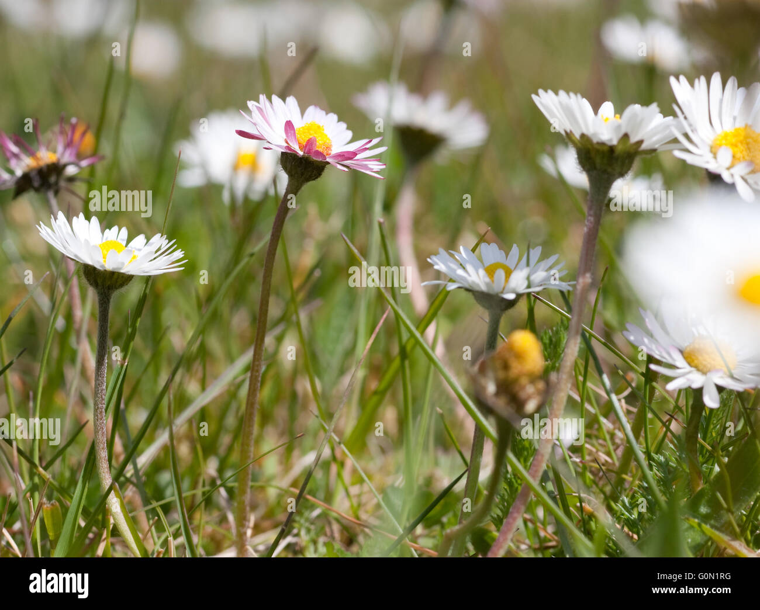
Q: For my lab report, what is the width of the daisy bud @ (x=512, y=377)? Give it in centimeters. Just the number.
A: 1.0
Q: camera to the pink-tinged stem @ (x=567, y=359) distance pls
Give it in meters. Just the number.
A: 0.145
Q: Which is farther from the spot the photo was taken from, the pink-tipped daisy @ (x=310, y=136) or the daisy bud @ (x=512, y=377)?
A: pink-tipped daisy
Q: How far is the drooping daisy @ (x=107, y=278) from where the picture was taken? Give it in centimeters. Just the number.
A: 15.7
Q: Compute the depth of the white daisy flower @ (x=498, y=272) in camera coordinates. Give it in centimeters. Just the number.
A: 15.5
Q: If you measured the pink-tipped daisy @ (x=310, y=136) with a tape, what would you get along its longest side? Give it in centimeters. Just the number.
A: 2.3
